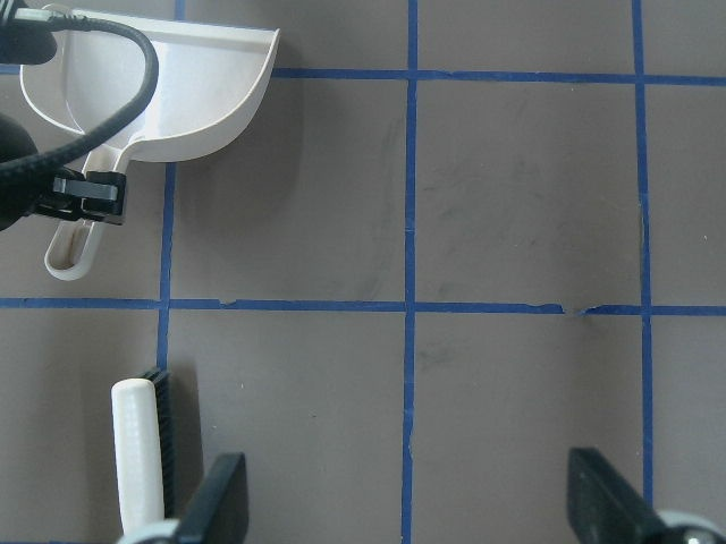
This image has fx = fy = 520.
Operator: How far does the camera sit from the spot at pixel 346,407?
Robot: Roughly 51.3 cm.
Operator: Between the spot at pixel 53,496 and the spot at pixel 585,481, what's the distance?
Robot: Roughly 54.5 cm.
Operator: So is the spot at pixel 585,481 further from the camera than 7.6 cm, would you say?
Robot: Yes.
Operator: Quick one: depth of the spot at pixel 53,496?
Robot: Roughly 50.5 cm.
